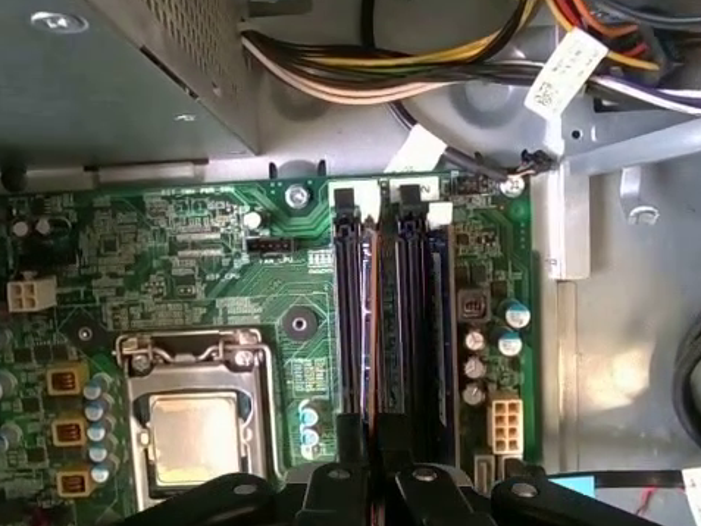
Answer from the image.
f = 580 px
The range from the camera to point (218, 510) is 9.8 centimeters.
The direct distance between the power supply box at (3, 38) and point (224, 246) works out to 12.8 centimeters.
The power supply box at (3, 38) has a depth from the camera of 7.1 centimeters.
The distance from the camera to point (488, 373) is 19.5 centimeters.
Comparing the silver processor at (196, 437) and point (566, 35), the more distant object is the silver processor at (196, 437).
